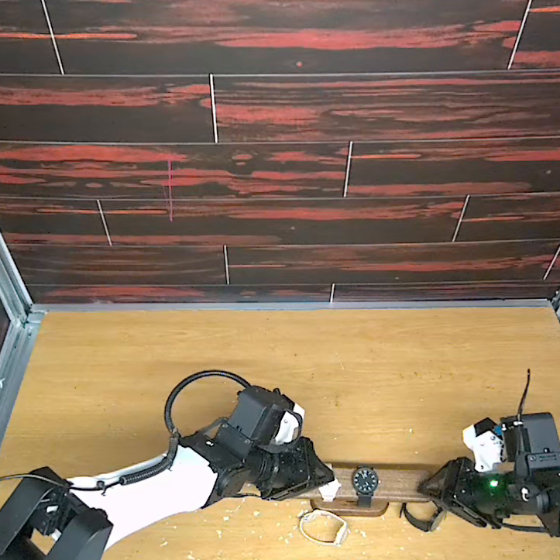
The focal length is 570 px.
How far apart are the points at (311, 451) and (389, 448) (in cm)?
28.4
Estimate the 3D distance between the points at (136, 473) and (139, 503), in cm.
3.9
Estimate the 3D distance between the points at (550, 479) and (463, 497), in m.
0.15
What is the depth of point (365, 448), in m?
1.02
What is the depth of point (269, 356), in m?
1.14
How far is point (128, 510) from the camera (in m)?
0.52
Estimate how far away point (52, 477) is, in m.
0.50
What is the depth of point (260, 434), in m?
0.72
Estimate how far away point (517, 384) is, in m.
1.09
